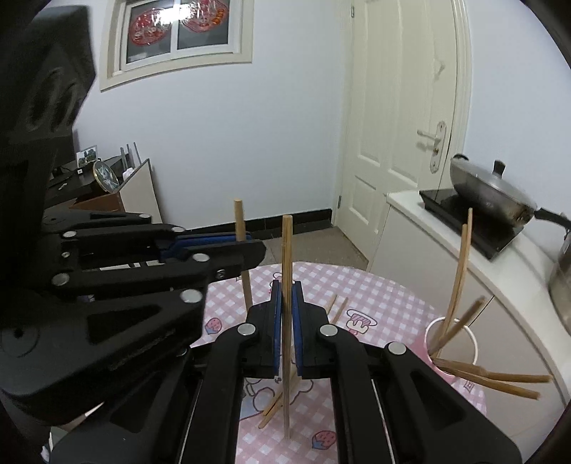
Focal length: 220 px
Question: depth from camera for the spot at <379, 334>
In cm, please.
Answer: ~29.6 centimeters

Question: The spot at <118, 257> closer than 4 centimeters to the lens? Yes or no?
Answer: no

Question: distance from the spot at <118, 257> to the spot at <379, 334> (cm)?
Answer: ~34.4 centimeters

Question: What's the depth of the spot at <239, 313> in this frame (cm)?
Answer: ~33.3 centimeters

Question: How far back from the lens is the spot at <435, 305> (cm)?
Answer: ~43.4 centimeters

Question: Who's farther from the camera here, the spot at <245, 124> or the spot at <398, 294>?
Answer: the spot at <245, 124>

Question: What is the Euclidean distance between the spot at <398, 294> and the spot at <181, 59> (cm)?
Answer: ~158.3 centimeters

